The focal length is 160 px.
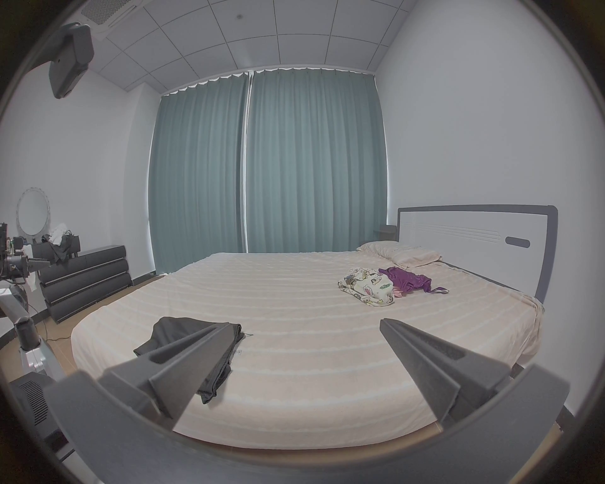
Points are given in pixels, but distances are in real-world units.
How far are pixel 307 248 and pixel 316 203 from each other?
0.549 meters

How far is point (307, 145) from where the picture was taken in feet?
5.813

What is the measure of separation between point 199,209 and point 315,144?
1656 mm

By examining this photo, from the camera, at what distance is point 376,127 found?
1740 millimetres

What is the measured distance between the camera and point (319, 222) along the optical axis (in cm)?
192.7

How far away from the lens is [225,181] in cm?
182.5

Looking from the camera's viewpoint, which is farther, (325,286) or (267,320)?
(325,286)

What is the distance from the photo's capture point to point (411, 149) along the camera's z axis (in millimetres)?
1321

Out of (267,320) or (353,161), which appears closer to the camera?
(267,320)

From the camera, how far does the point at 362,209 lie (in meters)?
1.941

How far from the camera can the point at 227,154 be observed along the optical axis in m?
1.767

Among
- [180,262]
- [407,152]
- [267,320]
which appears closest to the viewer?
[267,320]

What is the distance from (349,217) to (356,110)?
4.734ft

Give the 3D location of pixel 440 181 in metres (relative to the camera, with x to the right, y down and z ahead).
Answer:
(1.127, -0.491, 1.028)

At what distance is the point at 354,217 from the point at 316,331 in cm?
169.6

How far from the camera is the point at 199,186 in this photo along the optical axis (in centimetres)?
181.9

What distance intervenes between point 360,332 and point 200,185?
2.257 m

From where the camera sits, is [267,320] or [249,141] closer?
[267,320]

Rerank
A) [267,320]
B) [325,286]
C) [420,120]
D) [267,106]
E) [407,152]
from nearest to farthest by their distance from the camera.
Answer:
[267,320]
[325,286]
[420,120]
[407,152]
[267,106]

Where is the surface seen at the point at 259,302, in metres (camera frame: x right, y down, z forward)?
(-0.182, 0.256, 0.658)

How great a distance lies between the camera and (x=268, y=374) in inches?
12.34

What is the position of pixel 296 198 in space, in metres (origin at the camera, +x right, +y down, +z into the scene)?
(-0.070, -0.509, 1.872)

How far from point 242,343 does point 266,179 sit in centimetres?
176.9
